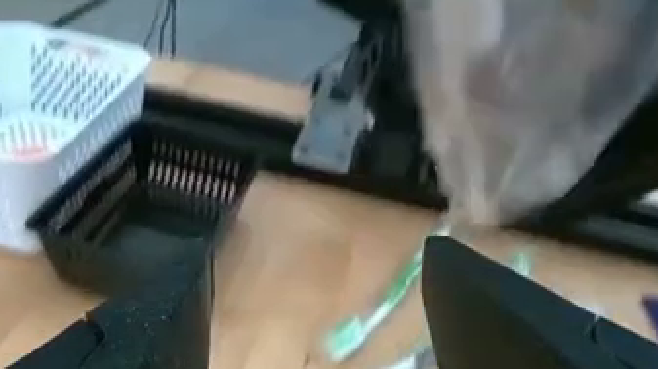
Q: How far ahead of the fingertips is the black basket seen at <139, 217>, measured along the gripper's pointing direction in cm? No need to be exact. Say it as you would aloud.
A: thirty-four centimetres
Q: Would you need to slide right to line up with the black basket seen at <139, 217>? (Y/N)
A: N
